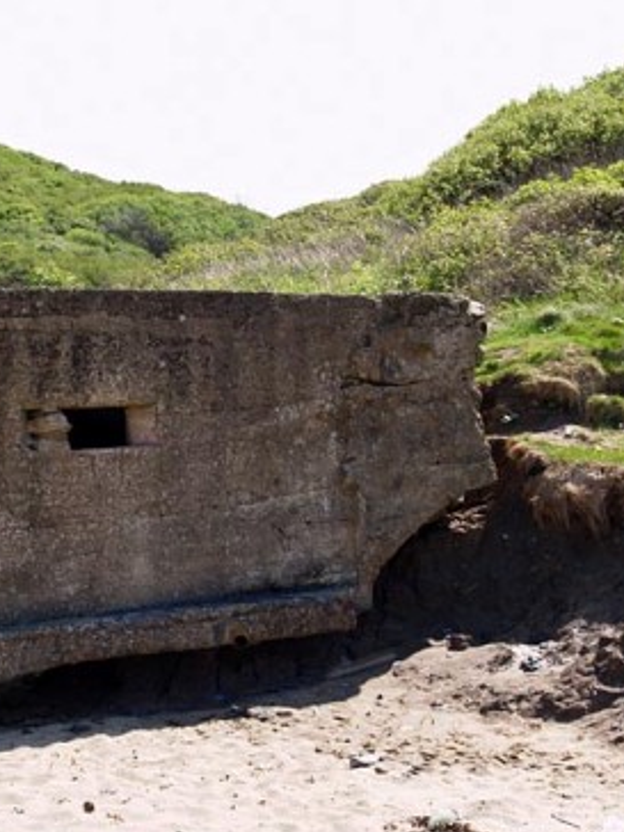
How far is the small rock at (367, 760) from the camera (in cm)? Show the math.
Edge pixels: (349, 760), (382, 758)
True span: about 15.9 cm
Apparent span = sqrt((382 - 349)^2 + (760 - 758)^2) = 33 px
Focal length: about 1560 px
Distance from the camera = focal length * true span / apparent span = 1560 * 15.9 / 33 = 751.6 cm
